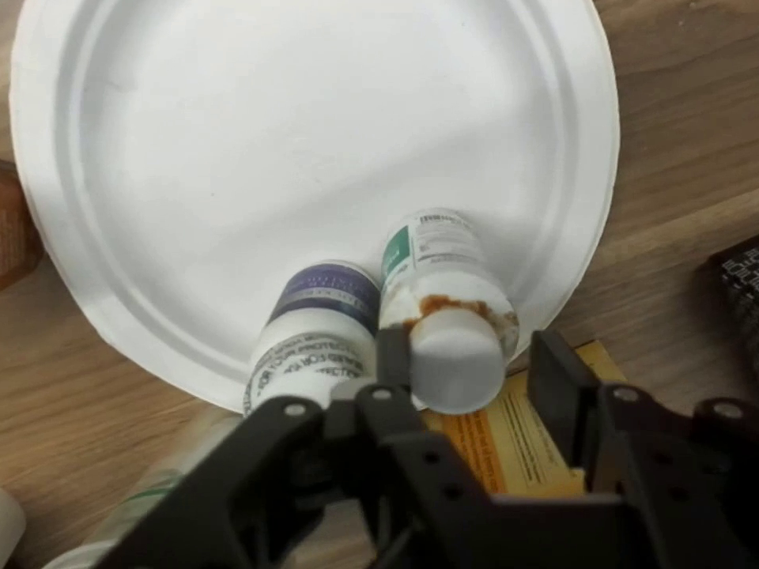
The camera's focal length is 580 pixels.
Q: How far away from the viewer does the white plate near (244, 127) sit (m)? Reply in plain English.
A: From the lens, the white plate near (244, 127) is about 0.225 meters away.
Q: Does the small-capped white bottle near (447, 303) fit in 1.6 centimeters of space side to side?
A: No
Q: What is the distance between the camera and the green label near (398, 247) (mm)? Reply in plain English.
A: From where the picture was taken, the green label near (398, 247) is about 206 millimeters away.
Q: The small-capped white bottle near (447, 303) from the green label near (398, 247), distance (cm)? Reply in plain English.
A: distance from the small-capped white bottle near (447, 303) to the green label near (398, 247) is roughly 4.7 centimeters
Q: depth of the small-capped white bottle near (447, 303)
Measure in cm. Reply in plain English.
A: The camera is separated from the small-capped white bottle near (447, 303) by 16.5 centimeters.
